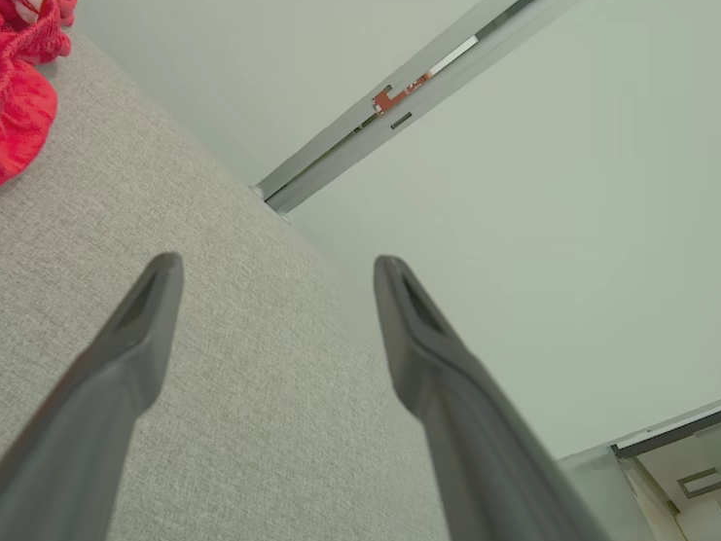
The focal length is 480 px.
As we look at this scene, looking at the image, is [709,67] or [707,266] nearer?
[709,67]

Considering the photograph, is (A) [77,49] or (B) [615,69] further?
(B) [615,69]

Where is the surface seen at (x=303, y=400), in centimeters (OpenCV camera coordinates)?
(-3.9, 8.8, 32.5)

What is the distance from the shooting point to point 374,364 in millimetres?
455

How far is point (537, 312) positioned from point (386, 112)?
0.51 meters

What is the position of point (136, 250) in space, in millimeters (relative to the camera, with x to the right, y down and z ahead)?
(-130, -11, 260)

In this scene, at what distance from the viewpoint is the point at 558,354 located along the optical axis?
3.504 feet

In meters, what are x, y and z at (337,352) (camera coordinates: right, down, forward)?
(-0.020, 0.068, 0.402)

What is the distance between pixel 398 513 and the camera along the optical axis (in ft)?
1.17

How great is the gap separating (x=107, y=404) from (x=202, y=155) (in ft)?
1.25

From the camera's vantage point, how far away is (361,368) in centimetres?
42.7

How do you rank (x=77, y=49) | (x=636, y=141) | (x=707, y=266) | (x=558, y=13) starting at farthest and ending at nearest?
1. (x=707, y=266)
2. (x=636, y=141)
3. (x=558, y=13)
4. (x=77, y=49)

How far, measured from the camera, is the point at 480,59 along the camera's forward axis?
2.249 ft

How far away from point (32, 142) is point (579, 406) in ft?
4.01

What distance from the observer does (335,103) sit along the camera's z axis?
0.70 meters

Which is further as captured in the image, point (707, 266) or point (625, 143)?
point (707, 266)

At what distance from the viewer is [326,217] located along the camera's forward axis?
0.82 m

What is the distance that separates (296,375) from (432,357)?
10.40 inches

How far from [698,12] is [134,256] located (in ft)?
2.52

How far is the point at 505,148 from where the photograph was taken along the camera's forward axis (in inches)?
30.36

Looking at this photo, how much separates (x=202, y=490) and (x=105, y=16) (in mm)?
647

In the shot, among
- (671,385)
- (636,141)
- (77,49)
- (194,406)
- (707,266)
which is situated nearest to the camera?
(194,406)

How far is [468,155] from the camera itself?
774 millimetres
